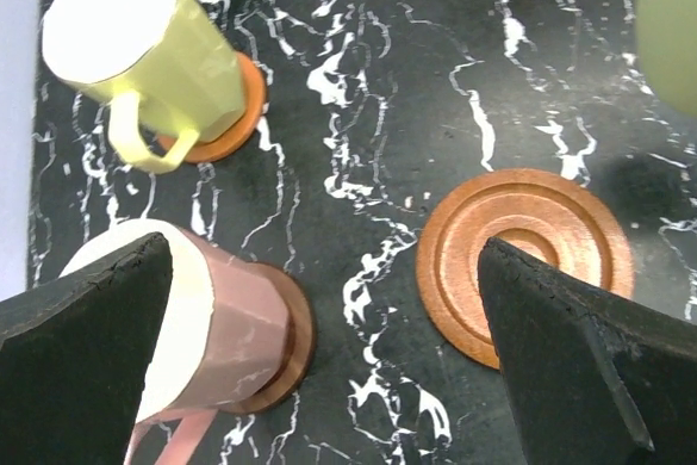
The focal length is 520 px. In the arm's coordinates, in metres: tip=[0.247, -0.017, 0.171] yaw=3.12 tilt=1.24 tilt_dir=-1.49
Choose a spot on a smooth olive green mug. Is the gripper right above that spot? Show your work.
Smooth olive green mug: at (135, 47)
Going straight down, the gripper lands at: (408, 307)
Gap right in the picture ~ -0.115 m
Gap up in the picture ~ 0.119 m
Picture right, in the arm's axes = (cos(yaw), sin(yaw)) = (cos(3.12), sin(3.12)) = (-1.000, 0.022)
Picture up, in the arm's axes = (-sin(yaw), cos(yaw)) = (-0.022, -1.000)
Move = gap right * picture right + gap up * picture up = -0.115 * (-1.000, 0.022) + 0.119 * (-0.022, -1.000) = (0.112, -0.122) m
Target = tip + move = (0.247, -0.017) + (0.112, -0.122) = (0.359, -0.139) m
Length of the move = sqrt(0.112**2 + (-0.122)**2) = 0.166 m
Lined up (within 0.02 m)? 0.166 >= 0.02, so no
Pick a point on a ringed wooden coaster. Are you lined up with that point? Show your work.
Ringed wooden coaster: at (521, 205)
Going straight down, the gripper lands at: (408, 307)
Gap right in the picture ~ 0.067 m
Gap up in the picture ~ 0.052 m
Picture right, in the arm's axes = (cos(yaw), sin(yaw)) = (cos(3.12), sin(3.12)) = (-1.000, 0.022)
Picture up, in the arm's axes = (-sin(yaw), cos(yaw)) = (-0.022, -1.000)
Move = gap right * picture right + gap up * picture up = 0.067 * (-1.000, 0.022) + 0.052 * (-0.022, -1.000) = (-0.068, -0.051) m
Target = tip + move = (0.247, -0.017) + (-0.068, -0.051) = (0.179, -0.068) m
Length of the move = sqrt((-0.068)**2 + (-0.051)**2) = 0.085 m
Lined up (within 0.02 m)? 0.085 >= 0.02, so no
